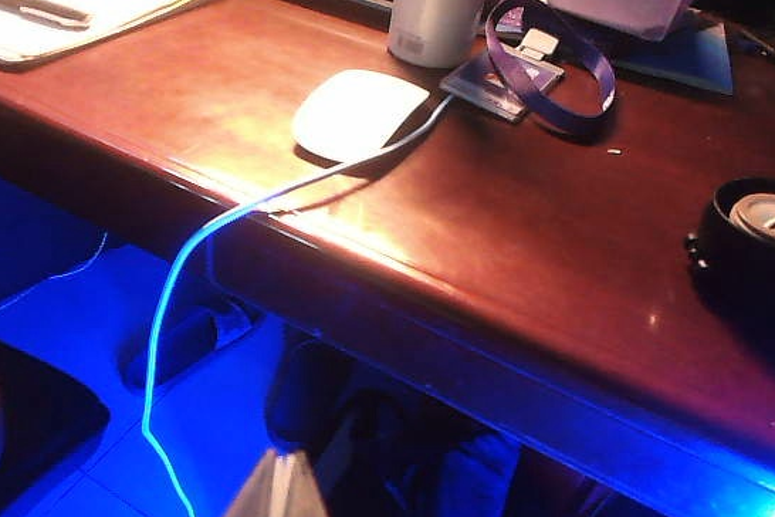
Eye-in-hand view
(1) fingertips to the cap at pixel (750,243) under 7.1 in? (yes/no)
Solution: No
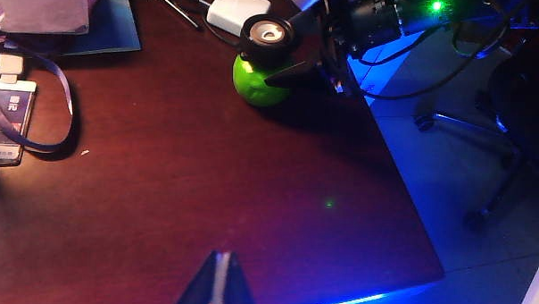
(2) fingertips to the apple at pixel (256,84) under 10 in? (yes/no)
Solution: No
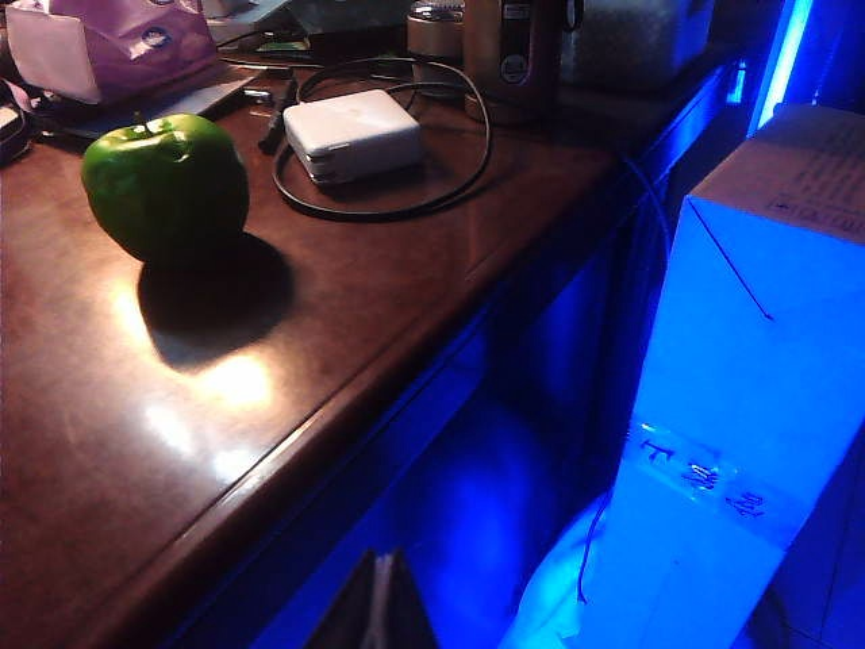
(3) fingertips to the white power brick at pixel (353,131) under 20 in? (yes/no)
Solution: Yes
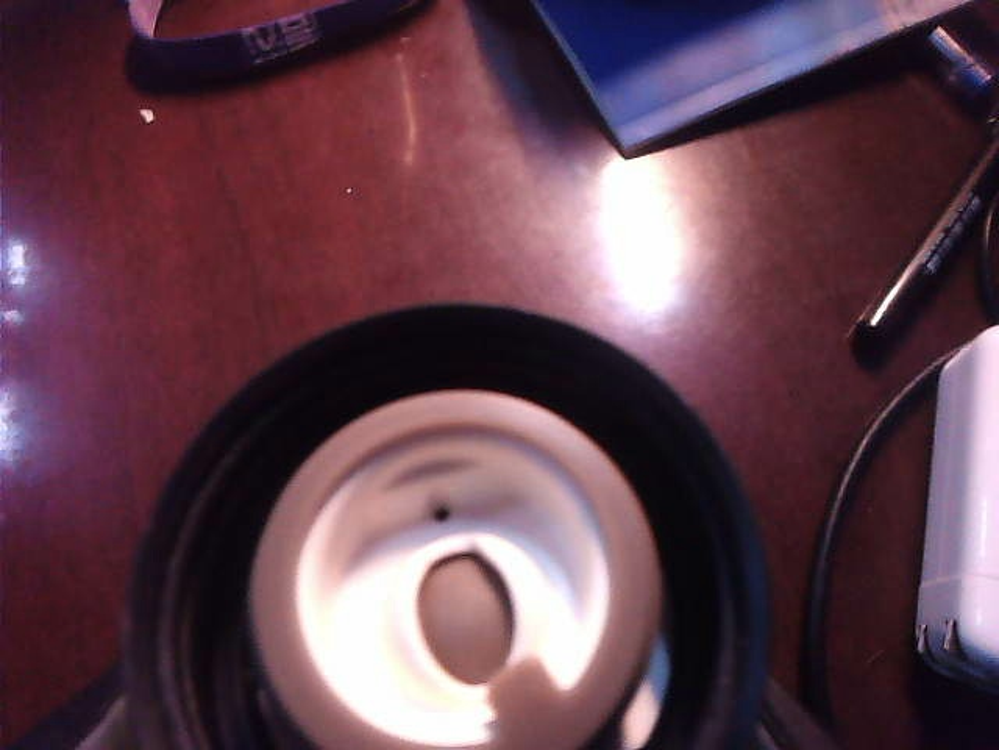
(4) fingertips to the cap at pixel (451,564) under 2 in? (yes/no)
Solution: Yes
